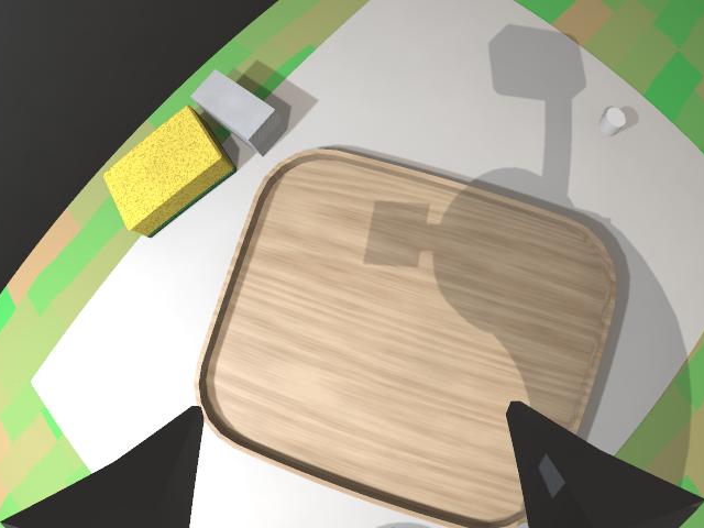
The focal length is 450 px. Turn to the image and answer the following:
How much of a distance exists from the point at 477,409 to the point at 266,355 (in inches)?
6.44

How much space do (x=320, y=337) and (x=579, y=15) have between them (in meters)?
0.378

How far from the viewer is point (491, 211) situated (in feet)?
1.090

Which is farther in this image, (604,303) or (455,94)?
(455,94)

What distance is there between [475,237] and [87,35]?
1.658 feet

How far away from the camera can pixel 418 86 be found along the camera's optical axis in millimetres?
359

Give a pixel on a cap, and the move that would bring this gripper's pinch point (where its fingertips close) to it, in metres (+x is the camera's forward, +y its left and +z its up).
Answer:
[612,121], offset (0.205, -0.209, 0.151)

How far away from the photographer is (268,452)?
1.061ft

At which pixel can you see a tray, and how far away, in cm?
[402, 334], 32.7 cm

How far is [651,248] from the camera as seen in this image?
0.313 metres

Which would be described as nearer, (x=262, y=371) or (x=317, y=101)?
(x=262, y=371)

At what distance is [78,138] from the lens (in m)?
0.558

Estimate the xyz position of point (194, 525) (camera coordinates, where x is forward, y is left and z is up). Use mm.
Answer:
(325, 130, -224)

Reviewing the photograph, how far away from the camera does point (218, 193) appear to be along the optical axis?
1.205ft

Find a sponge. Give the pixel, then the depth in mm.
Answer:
(167, 173), 337 mm

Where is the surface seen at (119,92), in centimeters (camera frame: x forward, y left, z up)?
(55.7, 32.9, 24.7)

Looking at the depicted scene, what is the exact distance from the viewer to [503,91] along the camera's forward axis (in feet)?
1.143

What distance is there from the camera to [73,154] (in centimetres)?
57.2

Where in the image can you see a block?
(240, 112)

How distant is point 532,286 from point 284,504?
9.96 inches
